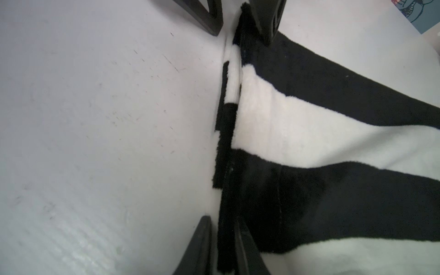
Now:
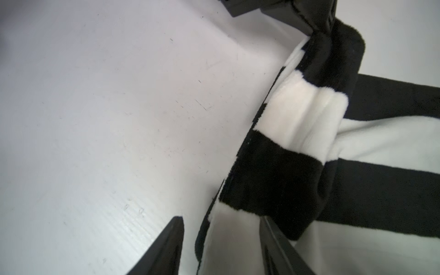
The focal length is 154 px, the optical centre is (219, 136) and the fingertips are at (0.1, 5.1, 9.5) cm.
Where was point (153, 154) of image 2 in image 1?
[87, 118]
